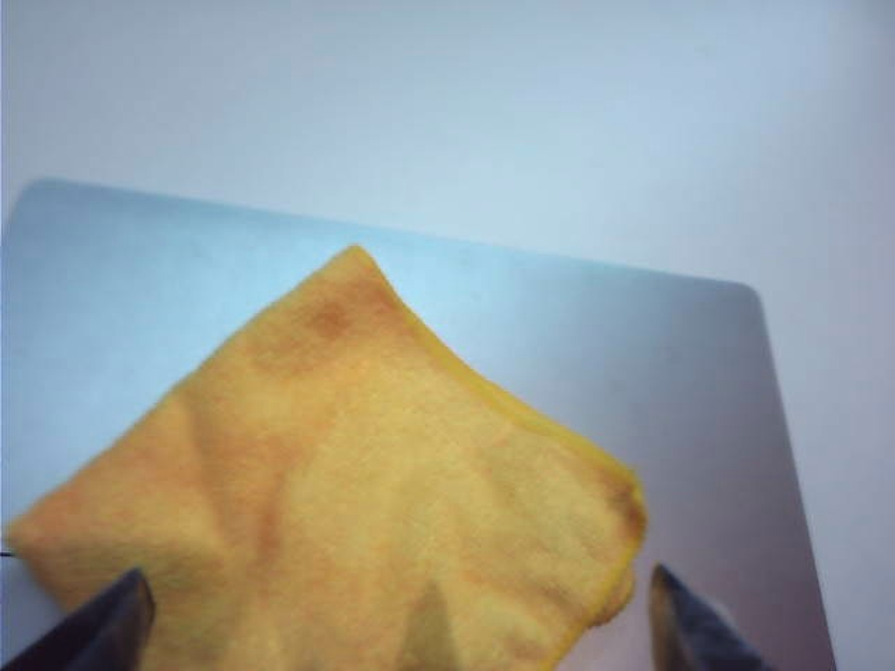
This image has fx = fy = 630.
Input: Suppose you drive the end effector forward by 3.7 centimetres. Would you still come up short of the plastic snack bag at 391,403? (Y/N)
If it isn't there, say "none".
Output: none
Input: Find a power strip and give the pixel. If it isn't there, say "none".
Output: none
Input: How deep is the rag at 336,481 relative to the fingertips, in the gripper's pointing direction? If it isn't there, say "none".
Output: 8.7 centimetres
